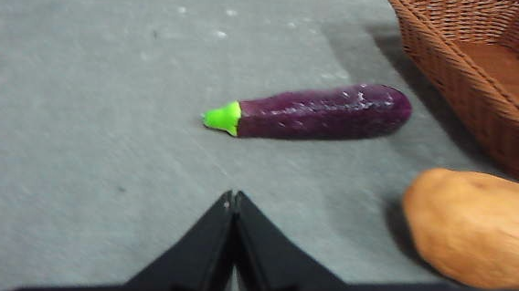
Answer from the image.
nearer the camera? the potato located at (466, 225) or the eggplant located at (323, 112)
The potato

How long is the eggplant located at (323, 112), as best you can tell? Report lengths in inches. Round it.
Roughly 7 in

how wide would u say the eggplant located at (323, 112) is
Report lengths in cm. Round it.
Roughly 4 cm

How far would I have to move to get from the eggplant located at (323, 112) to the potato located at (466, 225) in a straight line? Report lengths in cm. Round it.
Roughly 13 cm

